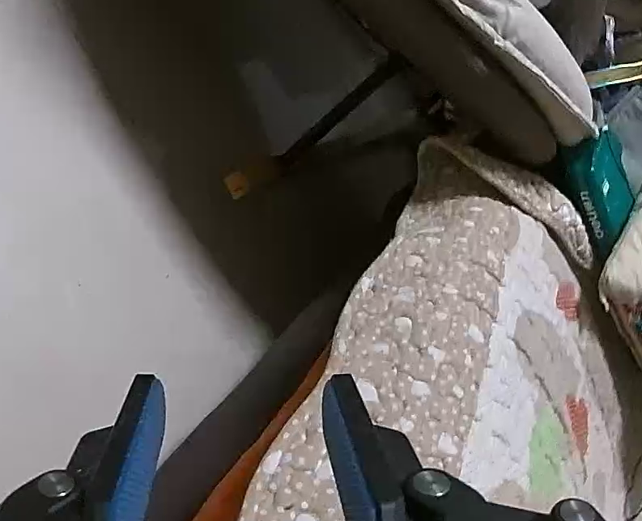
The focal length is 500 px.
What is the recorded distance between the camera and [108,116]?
550 millimetres

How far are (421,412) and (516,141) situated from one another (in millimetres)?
307

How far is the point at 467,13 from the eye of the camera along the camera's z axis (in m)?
0.364

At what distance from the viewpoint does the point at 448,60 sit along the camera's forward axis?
399 mm

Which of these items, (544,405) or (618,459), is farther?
(618,459)

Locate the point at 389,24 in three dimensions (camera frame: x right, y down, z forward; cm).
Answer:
(6.7, -20.7, 40.5)

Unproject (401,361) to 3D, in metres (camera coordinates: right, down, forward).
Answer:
(0.050, 0.061, 0.296)

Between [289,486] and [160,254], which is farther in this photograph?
[160,254]

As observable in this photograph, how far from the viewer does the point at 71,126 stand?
505mm

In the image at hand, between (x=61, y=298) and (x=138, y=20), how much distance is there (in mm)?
437

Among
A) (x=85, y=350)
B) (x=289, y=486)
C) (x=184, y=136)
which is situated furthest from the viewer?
(x=184, y=136)

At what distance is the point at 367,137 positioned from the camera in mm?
995

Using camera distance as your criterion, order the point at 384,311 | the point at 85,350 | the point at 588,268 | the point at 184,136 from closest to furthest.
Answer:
the point at 384,311
the point at 85,350
the point at 588,268
the point at 184,136

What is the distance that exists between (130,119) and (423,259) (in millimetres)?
414

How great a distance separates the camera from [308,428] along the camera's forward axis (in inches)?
9.97

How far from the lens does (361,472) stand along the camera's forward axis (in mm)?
83

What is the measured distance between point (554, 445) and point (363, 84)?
1.478 feet

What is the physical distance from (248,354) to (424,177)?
0.300 m

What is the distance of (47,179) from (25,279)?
116 mm

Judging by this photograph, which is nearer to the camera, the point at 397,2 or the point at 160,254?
the point at 397,2

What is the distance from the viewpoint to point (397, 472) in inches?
3.26

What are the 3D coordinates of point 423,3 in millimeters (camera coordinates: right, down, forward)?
(93, -215, 376)

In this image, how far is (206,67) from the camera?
71.5cm
